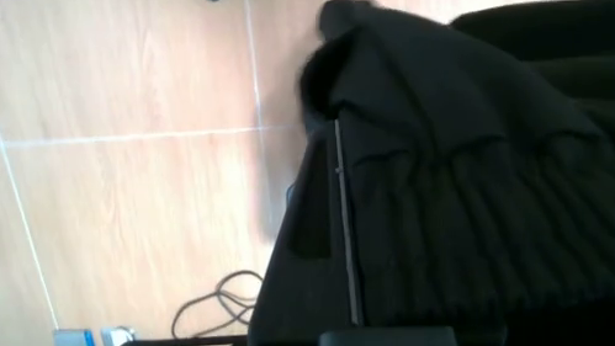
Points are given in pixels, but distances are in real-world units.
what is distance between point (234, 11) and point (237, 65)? 15.1 centimetres
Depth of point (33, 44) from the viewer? 118.1 centimetres
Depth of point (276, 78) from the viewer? 118.9 centimetres
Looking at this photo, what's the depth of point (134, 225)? 132.8 centimetres
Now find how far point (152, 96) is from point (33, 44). 36.7 centimetres
